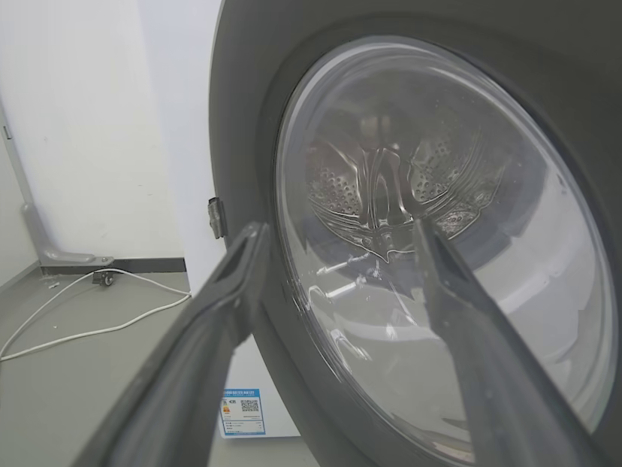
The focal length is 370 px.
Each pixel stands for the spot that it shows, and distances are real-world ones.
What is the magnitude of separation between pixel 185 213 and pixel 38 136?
2.808 ft

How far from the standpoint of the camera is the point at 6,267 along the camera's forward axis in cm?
107.3

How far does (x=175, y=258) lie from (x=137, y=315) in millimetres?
213

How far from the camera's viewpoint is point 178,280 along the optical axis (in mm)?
1189

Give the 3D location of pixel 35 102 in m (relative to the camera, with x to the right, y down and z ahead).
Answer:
(-0.724, -0.345, 1.002)

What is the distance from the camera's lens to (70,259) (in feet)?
3.90

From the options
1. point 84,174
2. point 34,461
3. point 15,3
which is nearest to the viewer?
point 34,461

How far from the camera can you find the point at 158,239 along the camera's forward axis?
1180 millimetres

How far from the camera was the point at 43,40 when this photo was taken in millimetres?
925

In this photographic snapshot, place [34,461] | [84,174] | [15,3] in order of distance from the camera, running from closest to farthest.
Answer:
[34,461] → [15,3] → [84,174]

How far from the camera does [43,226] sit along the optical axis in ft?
3.85

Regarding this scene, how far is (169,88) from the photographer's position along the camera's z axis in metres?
0.41

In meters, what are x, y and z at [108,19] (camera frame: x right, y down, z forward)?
(-0.489, -0.515, 0.894)

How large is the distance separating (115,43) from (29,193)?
523 mm

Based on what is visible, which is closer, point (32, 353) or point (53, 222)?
point (32, 353)

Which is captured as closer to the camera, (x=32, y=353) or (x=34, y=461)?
(x=34, y=461)

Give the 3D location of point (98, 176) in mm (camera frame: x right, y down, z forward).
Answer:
(-601, -162, 1093)

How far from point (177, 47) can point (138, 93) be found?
0.68 meters

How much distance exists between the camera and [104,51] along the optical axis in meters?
0.93

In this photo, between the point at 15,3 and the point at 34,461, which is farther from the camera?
the point at 15,3

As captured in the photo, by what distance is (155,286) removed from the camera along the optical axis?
1170mm

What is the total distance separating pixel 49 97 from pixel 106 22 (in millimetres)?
258

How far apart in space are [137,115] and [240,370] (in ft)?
2.47
